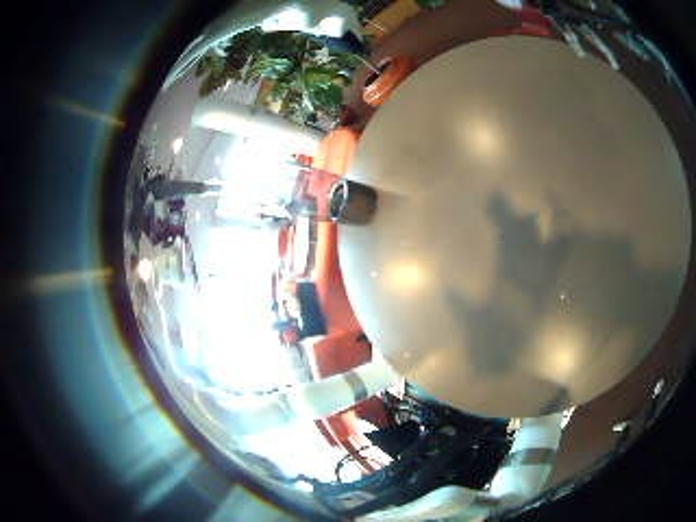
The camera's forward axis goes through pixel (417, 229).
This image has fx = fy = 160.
- what's the real distance pixel <507, 242> to pixel <351, 122>
Use centimeters. A rough figure will do.
- 314 cm
- Is pixel <270, 233> nearer than 190 cm to the camera or not? Answer yes or no.
- no
- Need to know if pixel <453, 283> is further from the camera than pixel <351, 122>. Answer yes or no.
- no
- How far away from the viewer does pixel <394, 209> sit (centimeters)? A rough figure will do.
- 37 cm
- What is the distance between the camera and pixel <312, 159> (centimeters)? A rough figure will do.
- 250 cm
- Find the distance between pixel <507, 242> and the camera. Use centimeters. A rough figure will do.
- 22 cm
- how far away is pixel <536, 183> from the camera in this shot
Use centimeters. A rough figure will do.
- 20 cm
